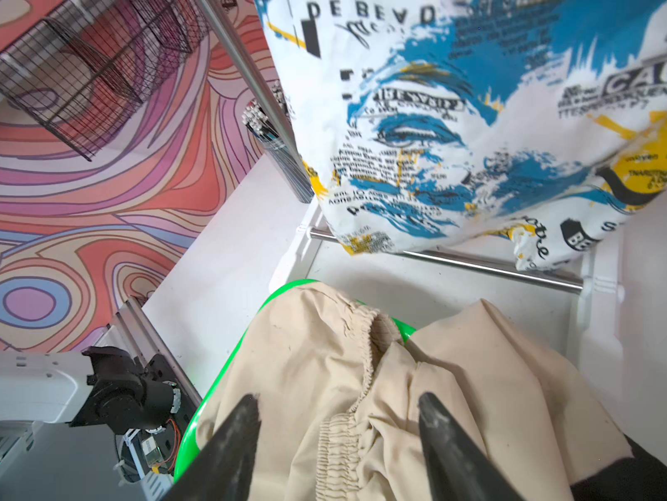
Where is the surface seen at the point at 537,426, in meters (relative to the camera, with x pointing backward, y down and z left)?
(-0.190, 0.112, -0.139)

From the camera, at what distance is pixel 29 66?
429 mm

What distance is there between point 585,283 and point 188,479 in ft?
1.259

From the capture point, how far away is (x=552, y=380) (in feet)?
0.700

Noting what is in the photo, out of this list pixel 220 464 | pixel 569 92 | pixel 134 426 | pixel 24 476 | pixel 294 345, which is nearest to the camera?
pixel 220 464

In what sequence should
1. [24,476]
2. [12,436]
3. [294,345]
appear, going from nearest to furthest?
[294,345] → [24,476] → [12,436]

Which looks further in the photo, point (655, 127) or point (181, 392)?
point (181, 392)

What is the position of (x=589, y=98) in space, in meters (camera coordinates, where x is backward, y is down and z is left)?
(-0.136, -0.069, -0.126)

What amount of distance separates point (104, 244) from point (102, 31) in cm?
36.6

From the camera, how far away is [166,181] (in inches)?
25.32

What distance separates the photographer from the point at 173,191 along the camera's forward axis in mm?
661

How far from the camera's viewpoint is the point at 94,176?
550mm

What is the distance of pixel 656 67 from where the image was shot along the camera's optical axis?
122 mm

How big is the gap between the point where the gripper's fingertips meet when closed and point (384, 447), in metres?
0.156

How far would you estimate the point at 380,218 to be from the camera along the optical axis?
0.238 m

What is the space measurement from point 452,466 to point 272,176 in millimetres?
659

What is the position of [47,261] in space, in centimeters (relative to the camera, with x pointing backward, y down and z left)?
(-53.6, 1.9, 54.4)

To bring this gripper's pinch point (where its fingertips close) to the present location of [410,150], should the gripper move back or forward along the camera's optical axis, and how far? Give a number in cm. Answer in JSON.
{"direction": "forward", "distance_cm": 9.0}

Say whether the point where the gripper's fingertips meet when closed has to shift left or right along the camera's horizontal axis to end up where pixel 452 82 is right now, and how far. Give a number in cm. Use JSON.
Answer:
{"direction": "right", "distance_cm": 6.0}

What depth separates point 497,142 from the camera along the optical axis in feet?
0.539

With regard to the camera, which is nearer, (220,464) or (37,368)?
(220,464)

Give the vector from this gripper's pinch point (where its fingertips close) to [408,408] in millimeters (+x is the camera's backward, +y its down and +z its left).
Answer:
(-124, 65, -57)

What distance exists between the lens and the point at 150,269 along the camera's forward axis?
0.678m

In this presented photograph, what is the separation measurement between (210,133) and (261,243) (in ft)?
1.022

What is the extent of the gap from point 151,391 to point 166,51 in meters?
0.582

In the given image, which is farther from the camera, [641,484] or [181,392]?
[181,392]

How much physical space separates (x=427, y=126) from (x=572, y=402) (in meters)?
0.211
